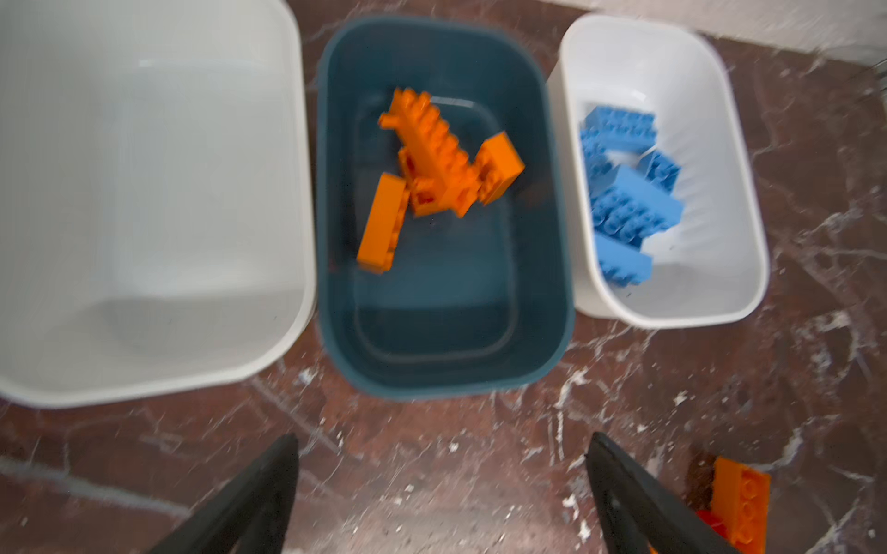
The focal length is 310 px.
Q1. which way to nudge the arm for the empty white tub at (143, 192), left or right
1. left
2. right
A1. 1. left

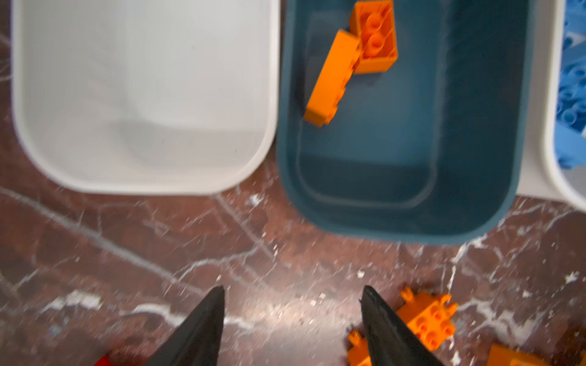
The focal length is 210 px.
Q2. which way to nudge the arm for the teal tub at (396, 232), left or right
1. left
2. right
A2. 2. right

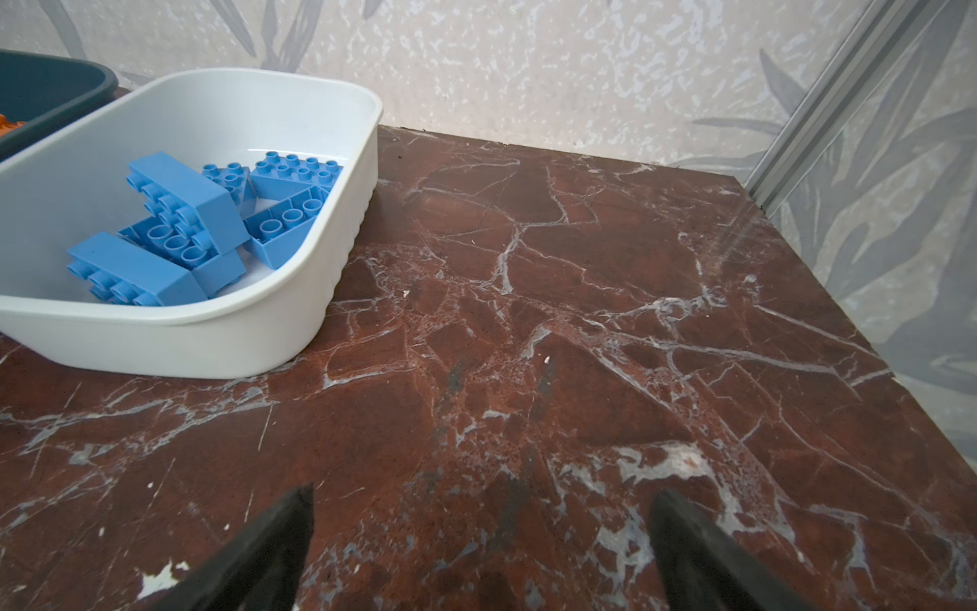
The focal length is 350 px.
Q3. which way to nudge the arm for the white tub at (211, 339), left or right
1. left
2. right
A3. 1. left

